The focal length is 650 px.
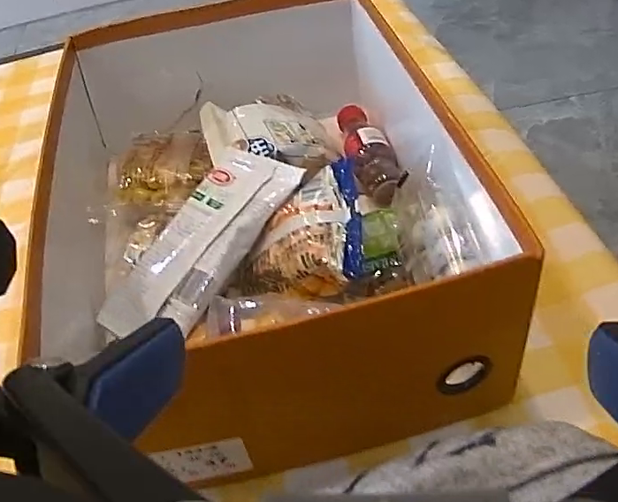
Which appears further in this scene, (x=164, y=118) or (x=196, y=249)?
(x=164, y=118)

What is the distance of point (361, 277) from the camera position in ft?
1.08

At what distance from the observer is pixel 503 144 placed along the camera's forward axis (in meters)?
0.46

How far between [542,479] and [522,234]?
114 millimetres

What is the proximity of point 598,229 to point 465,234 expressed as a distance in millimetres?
699

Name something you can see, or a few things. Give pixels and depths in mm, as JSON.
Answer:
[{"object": "box", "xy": [347, 369], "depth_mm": 261}, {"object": "grey cloth", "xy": [469, 467], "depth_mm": 184}]

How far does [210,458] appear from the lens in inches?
11.10

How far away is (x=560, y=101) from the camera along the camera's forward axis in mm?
1170

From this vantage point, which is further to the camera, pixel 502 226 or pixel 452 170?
pixel 452 170

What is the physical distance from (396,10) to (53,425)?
0.64 meters

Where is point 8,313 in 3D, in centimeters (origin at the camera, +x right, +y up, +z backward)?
(-19.5, -4.4, -40.0)

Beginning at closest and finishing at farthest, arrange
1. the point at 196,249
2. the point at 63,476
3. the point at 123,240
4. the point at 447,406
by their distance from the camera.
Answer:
1. the point at 63,476
2. the point at 447,406
3. the point at 196,249
4. the point at 123,240

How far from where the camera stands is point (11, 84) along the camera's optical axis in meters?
0.61

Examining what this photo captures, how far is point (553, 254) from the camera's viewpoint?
1.268 feet

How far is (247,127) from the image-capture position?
0.41 m

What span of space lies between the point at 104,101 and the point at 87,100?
15 mm

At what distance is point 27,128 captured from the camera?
55.3 cm

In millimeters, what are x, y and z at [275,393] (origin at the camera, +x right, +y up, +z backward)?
(-14, -56, -259)
